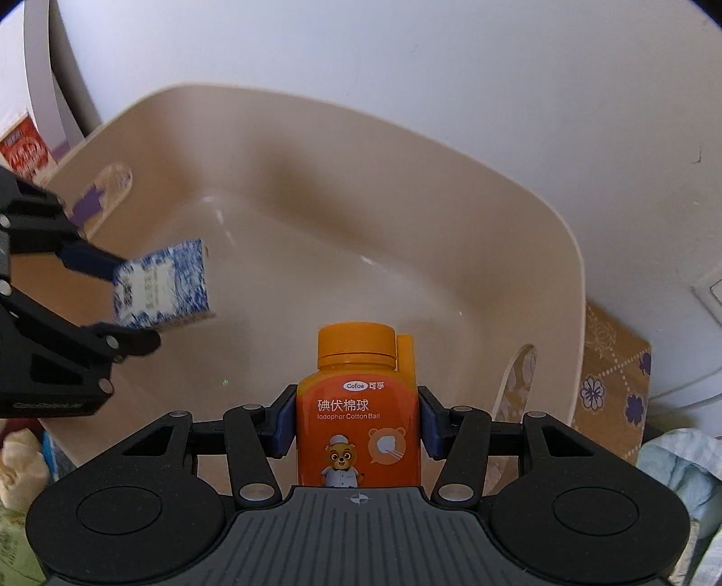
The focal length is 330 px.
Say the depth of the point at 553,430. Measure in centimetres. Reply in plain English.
The estimated depth of the point at 553,430 from the camera is 8 cm.
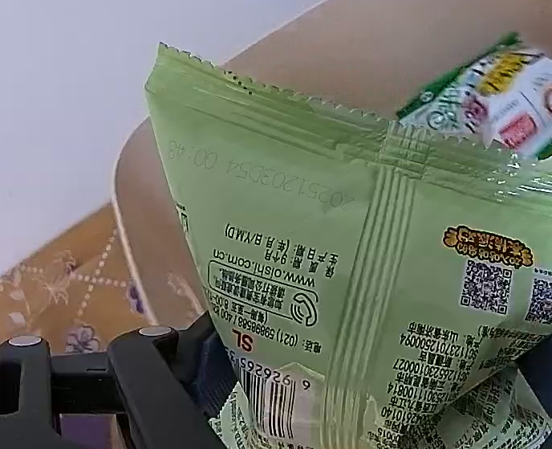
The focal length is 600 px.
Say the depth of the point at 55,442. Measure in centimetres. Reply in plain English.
The estimated depth of the point at 55,442 from the camera is 7 cm.
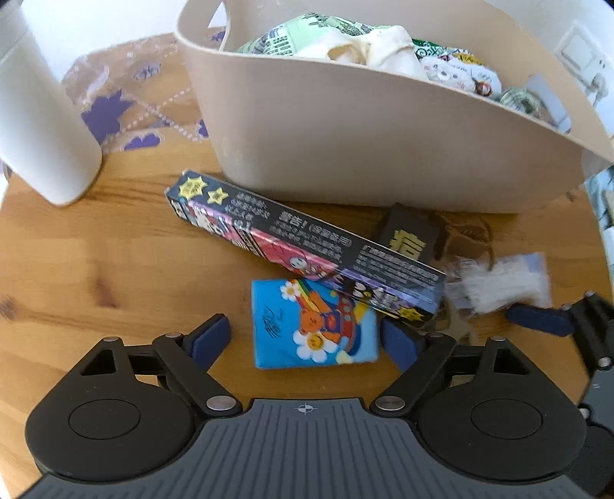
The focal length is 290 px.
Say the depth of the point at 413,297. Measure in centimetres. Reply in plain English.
The estimated depth of the point at 413,297 from the camera is 13 cm.
